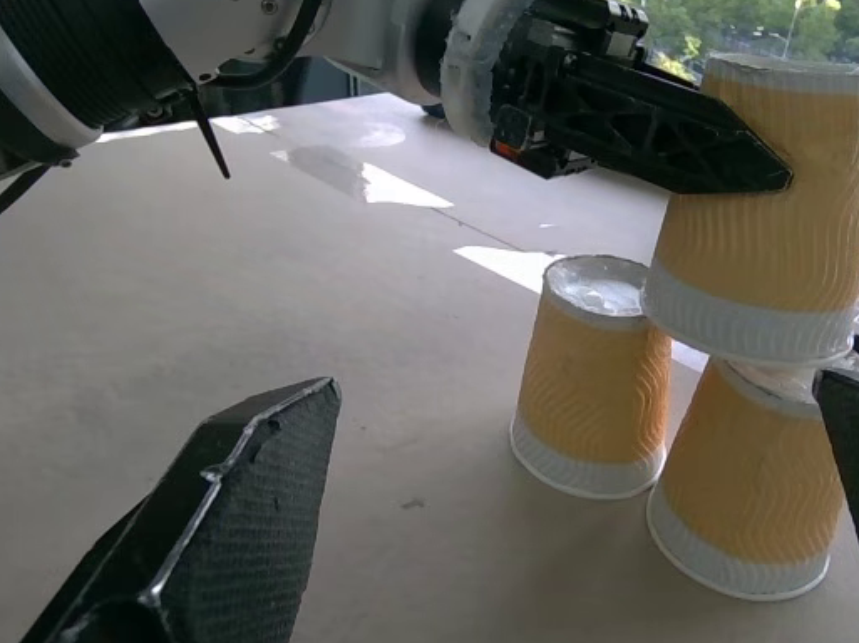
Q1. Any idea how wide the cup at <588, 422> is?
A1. 6.0 centimeters

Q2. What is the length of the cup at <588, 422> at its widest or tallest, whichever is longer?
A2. 10.2 centimeters

